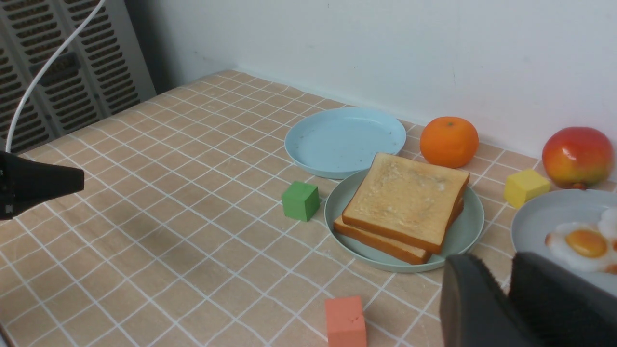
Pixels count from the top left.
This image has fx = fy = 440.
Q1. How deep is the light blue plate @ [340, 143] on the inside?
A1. 0.6 inches.

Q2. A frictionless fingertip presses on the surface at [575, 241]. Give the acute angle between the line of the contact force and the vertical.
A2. 8°.

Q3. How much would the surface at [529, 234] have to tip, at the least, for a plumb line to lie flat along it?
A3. 80°.

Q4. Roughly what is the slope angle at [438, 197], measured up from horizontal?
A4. 9°.

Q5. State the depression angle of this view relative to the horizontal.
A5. 36°.

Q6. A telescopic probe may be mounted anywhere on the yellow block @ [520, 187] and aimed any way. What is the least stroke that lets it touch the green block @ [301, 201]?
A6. 9.0 inches.

